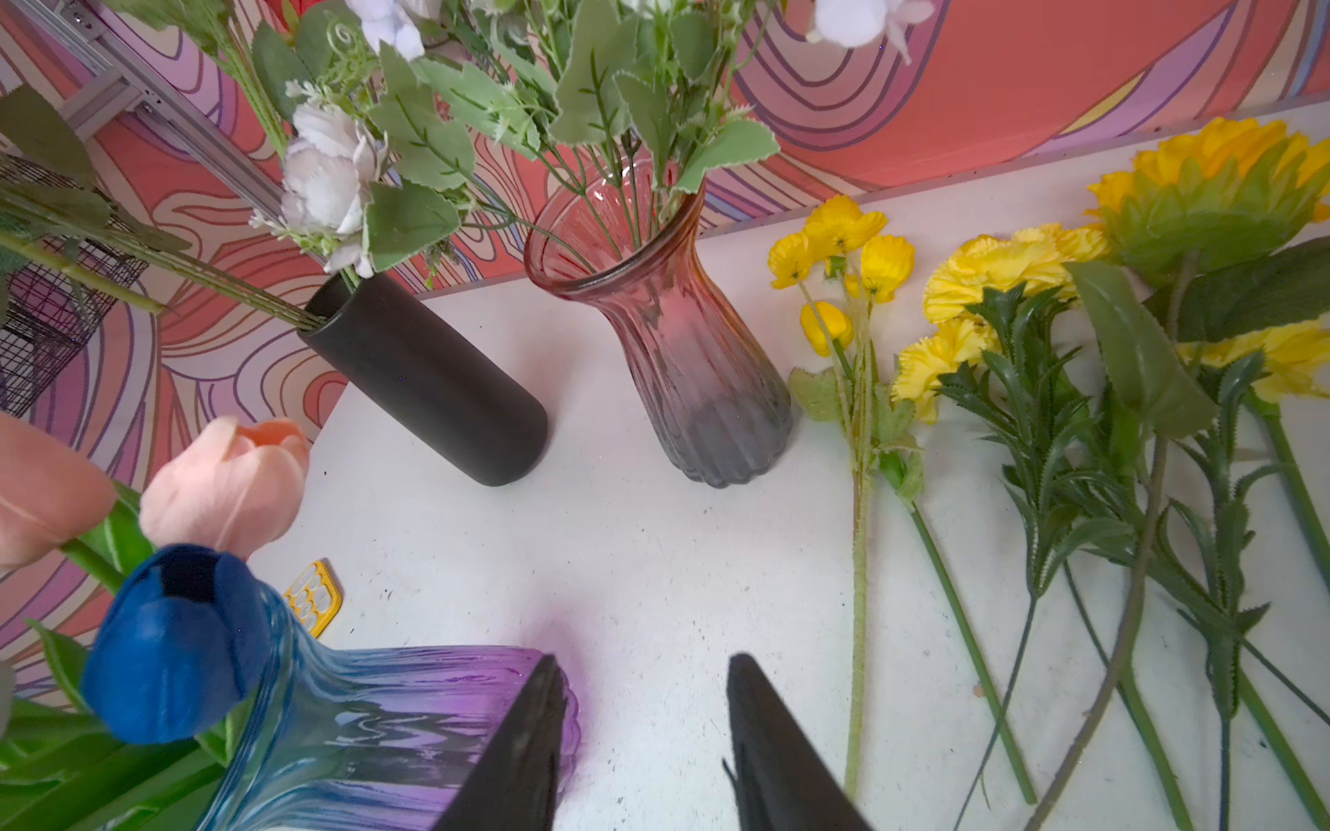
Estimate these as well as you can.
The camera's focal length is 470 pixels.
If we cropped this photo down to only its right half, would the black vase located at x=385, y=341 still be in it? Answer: no
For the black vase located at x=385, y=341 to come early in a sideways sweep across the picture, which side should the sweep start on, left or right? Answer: left
